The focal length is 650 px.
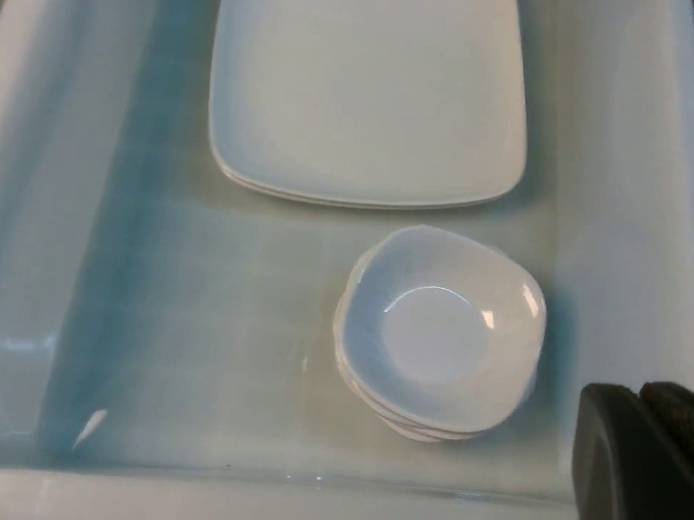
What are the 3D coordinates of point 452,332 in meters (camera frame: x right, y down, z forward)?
(0.069, 0.048, 0.424)

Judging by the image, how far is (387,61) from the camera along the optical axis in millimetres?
506

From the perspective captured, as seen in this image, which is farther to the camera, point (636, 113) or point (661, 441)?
point (636, 113)

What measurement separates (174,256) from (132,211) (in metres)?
0.04

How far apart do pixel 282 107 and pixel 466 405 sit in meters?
0.25

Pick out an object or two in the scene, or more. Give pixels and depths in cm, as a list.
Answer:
- stacked dishes [438,328]: 42.4 cm

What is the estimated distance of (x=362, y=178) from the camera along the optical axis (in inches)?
18.44

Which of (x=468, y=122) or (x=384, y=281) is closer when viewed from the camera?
(x=384, y=281)

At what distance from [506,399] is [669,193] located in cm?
15.4

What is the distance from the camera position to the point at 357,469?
41.8 cm

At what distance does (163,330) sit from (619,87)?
0.35 meters

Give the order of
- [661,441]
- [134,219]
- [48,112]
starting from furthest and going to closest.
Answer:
[134,219], [48,112], [661,441]

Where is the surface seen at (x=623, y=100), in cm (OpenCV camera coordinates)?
(18.4, -10.7, 42.9)

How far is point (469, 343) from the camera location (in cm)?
42.3

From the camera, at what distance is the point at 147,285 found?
449 mm

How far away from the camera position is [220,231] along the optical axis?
0.47m

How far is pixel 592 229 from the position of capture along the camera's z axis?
44.5 centimetres

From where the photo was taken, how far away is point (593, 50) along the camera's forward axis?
1.583 feet
